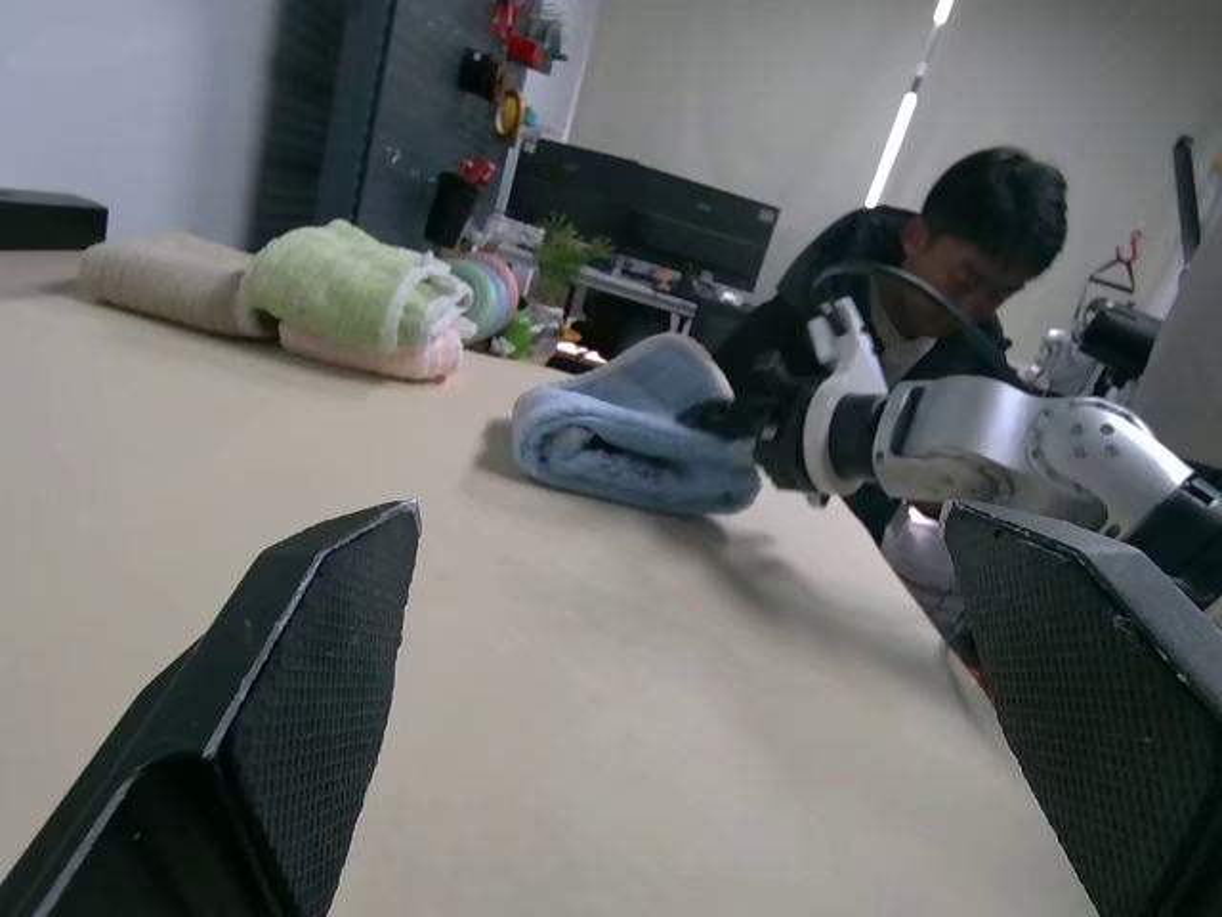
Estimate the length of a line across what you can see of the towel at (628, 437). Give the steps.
True span ≈ 10.2 cm
Edge pixels: (601, 366), (656, 511)
Span in the image = √((656 - 601)² + (511 - 366)²) = 155 px
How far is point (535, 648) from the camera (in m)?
0.266
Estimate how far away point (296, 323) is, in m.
0.514
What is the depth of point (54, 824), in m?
0.053
